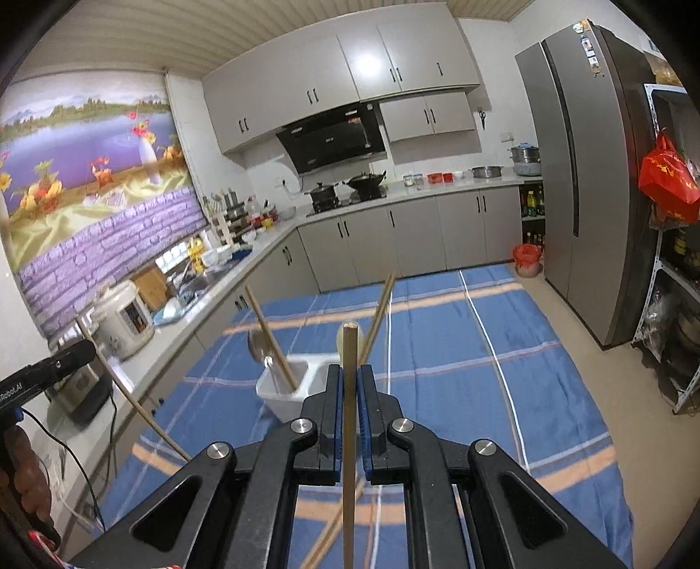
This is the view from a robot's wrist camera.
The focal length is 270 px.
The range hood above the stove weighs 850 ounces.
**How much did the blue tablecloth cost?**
Can't tell from the photo

**How far is the surface at (532, 179) from where the picture was taken?**
1.73m

**How far into the scene is the surface at (399, 473), counting from the camera?**
0.06m

**Depth check: which is nearer the camera, the rice cooker at pixel (122, 319) or the metal spoon at pixel (258, 345)?**
The metal spoon

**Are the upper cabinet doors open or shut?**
Shut

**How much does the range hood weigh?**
850 ounces

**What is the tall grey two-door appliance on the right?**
A refrigerator

